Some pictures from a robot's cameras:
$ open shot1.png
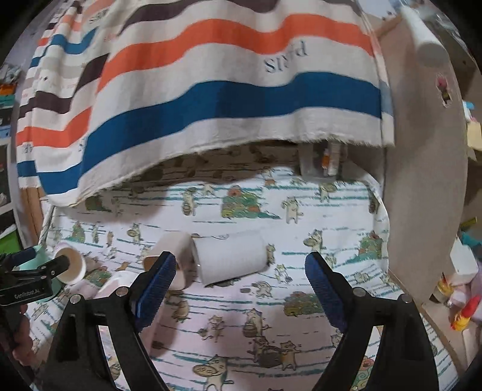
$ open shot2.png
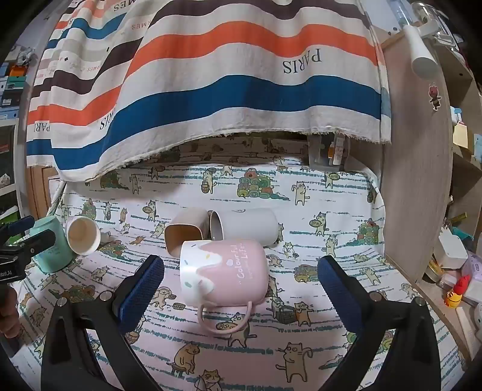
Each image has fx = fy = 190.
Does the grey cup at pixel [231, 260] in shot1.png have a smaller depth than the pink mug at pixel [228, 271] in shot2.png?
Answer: No
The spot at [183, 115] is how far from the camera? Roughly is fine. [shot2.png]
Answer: 0.32 m
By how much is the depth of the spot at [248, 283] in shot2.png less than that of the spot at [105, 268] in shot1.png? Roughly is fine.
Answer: 0.13 m
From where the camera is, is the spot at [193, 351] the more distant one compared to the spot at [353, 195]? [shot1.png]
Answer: No
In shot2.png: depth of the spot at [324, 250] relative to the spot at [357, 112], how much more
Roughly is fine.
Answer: 0.09 m
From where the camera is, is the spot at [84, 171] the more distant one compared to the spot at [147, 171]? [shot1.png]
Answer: No
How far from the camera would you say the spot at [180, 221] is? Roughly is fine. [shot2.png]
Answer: 0.30 m
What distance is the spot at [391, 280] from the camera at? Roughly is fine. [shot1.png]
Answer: 0.24 m
